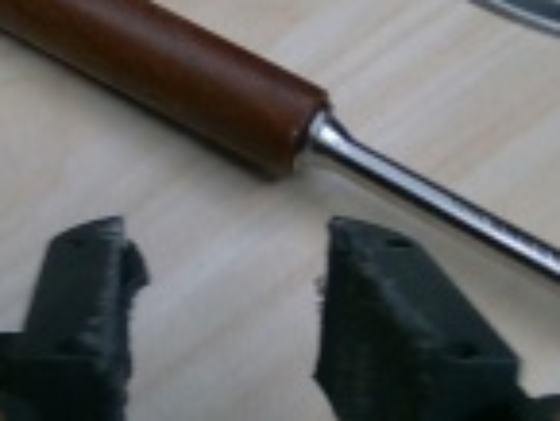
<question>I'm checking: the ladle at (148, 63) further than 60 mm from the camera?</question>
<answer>yes</answer>
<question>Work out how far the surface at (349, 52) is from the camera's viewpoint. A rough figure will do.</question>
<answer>It's about 184 mm away.</answer>
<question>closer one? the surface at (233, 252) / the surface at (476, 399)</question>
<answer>The nearer one is the surface at (476, 399).</answer>
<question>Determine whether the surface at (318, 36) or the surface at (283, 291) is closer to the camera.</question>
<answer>The surface at (283, 291), it seems.</answer>
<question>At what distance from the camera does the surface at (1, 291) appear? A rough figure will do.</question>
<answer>142 mm, roughly.</answer>
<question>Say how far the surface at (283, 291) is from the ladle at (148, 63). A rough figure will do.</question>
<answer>Just about 50 mm.</answer>
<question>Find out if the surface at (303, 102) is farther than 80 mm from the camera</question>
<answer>yes</answer>
